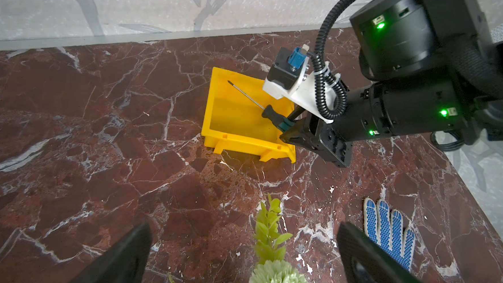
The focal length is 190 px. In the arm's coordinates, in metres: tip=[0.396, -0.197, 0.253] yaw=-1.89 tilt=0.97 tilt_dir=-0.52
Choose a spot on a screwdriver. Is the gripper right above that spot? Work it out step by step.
Screwdriver: at (282, 123)
Spot straight below the gripper: (201, 230)
Error right in the image ≈ 0.109 m
Error up in the image ≈ 0.148 m
Image right, in the arm's axes = (cos(yaw), sin(yaw)) = (cos(-1.89), sin(-1.89)) = (-0.314, -0.949)
Image up, in the arm's axes = (-sin(yaw), cos(yaw)) = (0.949, -0.314)
Move = error right * image right + error up * image up = 0.109 * (-0.314, -0.949) + 0.148 * (0.949, -0.314) = (0.106, -0.150) m
New position = tip + move = (0.396, -0.197) + (0.106, -0.150) = (0.502, -0.347) m
Length of the move = sqrt(0.106^2 + (-0.150)^2) = 0.184 m
Lined up (within 0.02 m)? 0.184 >= 0.02, so no
